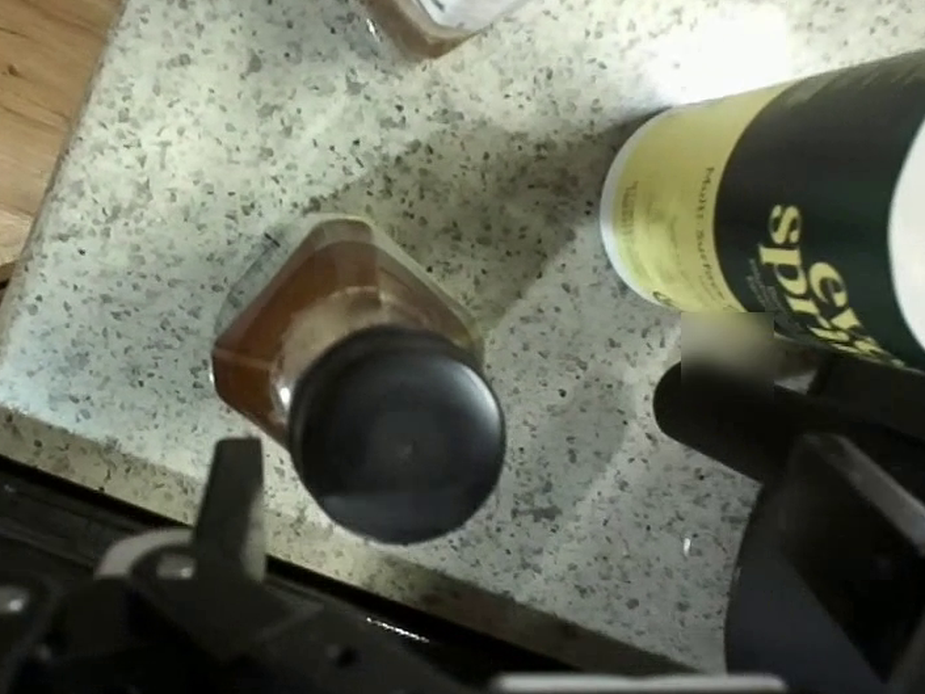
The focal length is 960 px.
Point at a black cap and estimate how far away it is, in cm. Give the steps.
Pixel: (394, 417)
Endpoints: (339, 343), (454, 528)
Size in the image = sqrt((454 - 339)**2 + (528 - 343)**2) = 218 px
Real size ~ 4.0 cm
Distance = focal length * real size / size in the image = 960 * 4.0 / 218 = 17.6 cm
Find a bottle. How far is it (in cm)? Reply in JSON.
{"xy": [348, 349], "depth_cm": 17.5}
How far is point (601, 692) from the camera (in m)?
0.098
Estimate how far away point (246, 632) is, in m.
0.099
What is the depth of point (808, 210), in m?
0.242
